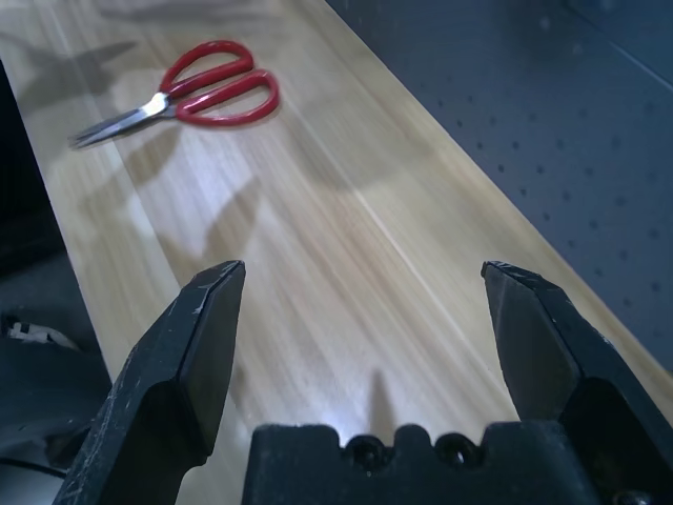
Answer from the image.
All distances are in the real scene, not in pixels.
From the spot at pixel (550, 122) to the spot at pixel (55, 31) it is 41.1 cm.
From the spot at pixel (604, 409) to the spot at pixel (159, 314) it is 23.1 cm.
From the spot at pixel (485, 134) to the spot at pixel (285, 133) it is 15.0 cm.
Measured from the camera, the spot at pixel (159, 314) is 24.8 cm away.
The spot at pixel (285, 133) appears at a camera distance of 32.8 cm.
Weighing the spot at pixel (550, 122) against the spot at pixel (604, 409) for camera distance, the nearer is the spot at pixel (604, 409).
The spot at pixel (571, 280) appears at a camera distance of 27.4 cm.
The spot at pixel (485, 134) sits 30.0 cm from the camera.
